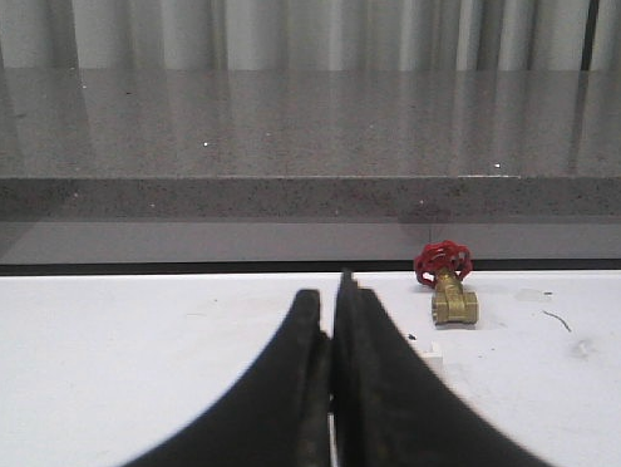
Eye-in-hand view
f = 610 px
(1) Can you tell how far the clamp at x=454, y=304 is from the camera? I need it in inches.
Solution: 19.1 in.
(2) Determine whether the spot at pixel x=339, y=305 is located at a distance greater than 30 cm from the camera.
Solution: No.
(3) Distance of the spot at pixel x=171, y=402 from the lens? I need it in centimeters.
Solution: 41.9 cm.
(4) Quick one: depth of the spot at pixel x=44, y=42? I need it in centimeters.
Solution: 115.2 cm.
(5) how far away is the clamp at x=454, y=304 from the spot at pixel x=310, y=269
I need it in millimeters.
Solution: 158 mm.
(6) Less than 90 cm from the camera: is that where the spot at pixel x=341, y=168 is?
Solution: Yes.
